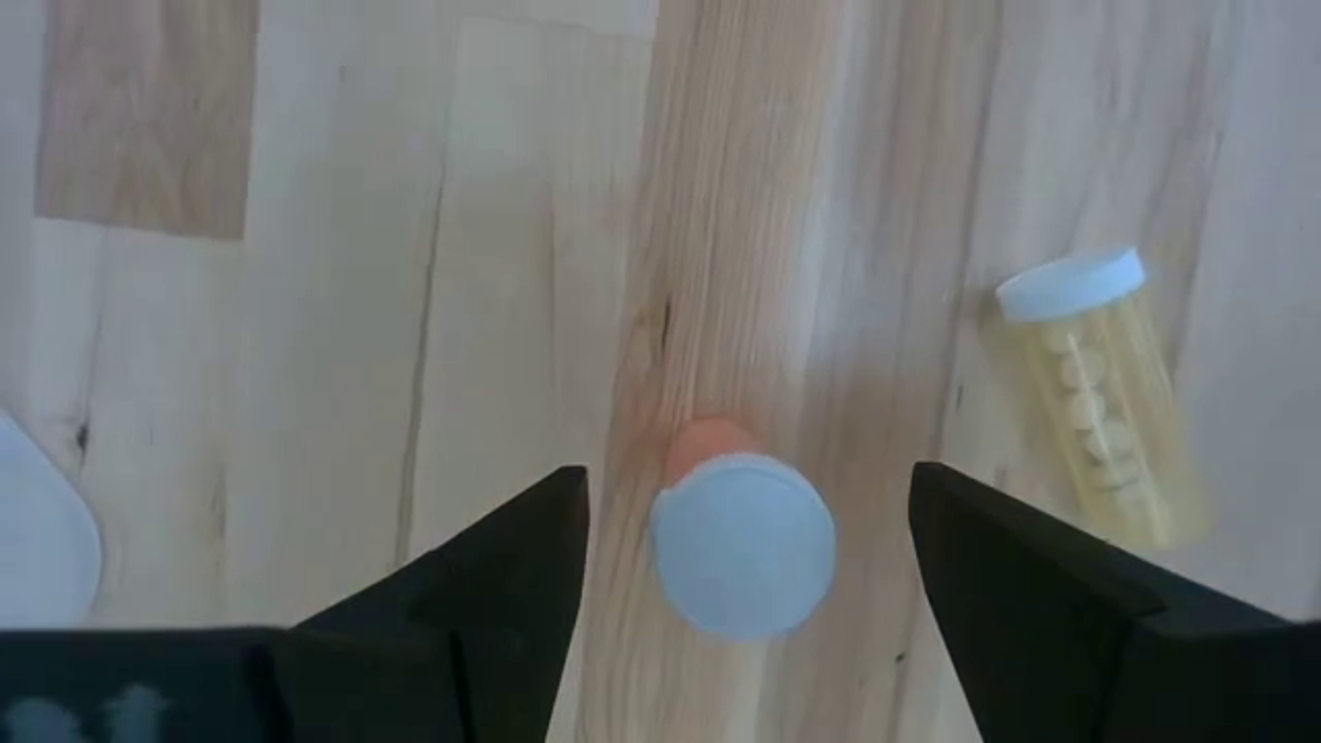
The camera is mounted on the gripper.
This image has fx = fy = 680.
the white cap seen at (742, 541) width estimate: 26 mm
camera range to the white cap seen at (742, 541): 95 mm
